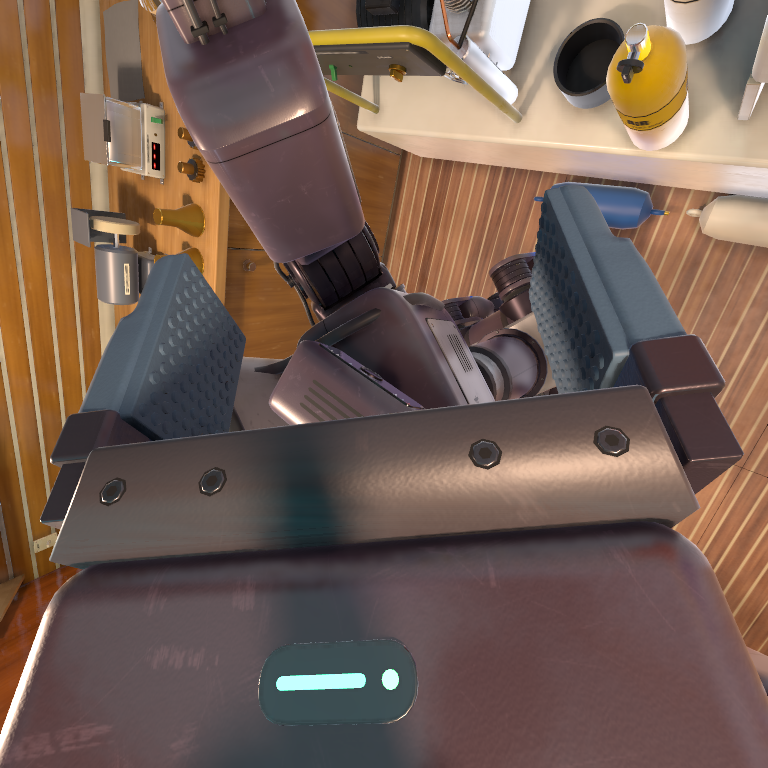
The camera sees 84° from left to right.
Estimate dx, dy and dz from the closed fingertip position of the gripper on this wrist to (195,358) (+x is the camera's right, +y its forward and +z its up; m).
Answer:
(-0.047, -0.012, -0.025)

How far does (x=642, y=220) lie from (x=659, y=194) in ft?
0.378

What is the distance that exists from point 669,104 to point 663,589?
96.8 cm

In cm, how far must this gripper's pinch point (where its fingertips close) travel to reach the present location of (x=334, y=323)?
40.0

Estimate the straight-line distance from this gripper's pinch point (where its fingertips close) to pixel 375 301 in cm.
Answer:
37.6

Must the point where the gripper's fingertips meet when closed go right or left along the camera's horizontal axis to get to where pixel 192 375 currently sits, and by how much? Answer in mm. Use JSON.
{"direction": "left", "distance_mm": 46}

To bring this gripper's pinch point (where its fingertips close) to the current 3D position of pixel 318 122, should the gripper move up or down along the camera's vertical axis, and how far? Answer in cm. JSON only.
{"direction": "up", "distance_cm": 15.7}

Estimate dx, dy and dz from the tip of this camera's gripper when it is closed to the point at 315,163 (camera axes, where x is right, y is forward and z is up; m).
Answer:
(-0.050, 0.209, 0.141)

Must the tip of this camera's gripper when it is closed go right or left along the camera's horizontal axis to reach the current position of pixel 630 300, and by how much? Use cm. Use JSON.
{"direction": "right", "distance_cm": 5.1}

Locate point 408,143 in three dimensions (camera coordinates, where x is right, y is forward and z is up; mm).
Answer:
(84, 1466, 824)

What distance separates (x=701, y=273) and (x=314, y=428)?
1603 millimetres

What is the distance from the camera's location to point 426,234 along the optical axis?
70.63 inches

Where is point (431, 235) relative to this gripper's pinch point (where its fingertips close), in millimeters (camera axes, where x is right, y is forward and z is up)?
(202, 1655, 586)

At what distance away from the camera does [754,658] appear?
0.321m

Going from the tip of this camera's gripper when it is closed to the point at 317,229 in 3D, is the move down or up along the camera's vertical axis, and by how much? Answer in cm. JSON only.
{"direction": "up", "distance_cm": 11.1}

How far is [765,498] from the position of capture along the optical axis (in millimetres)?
1319

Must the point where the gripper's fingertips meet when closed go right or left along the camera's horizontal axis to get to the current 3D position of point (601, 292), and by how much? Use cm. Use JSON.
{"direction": "right", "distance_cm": 4.7}

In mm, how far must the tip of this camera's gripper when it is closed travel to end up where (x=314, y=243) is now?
308

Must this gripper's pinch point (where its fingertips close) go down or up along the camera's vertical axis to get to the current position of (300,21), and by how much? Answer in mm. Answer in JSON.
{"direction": "up", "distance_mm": 215}

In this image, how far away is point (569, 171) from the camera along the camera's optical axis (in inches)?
54.18
